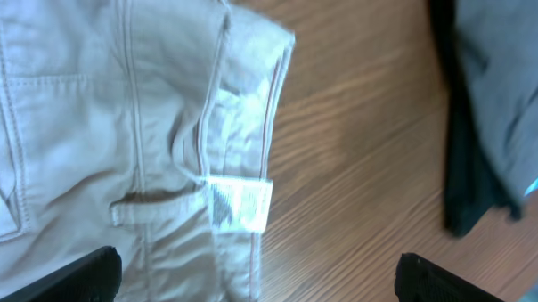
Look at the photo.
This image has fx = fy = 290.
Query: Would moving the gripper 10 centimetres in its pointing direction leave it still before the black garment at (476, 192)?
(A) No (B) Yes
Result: (B)
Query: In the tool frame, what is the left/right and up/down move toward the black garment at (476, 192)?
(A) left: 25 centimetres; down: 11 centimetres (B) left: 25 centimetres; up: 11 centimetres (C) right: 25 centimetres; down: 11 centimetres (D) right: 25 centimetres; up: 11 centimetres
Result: (C)
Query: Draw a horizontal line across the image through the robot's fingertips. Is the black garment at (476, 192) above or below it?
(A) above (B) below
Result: (A)
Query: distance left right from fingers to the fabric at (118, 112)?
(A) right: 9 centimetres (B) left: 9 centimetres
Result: (B)
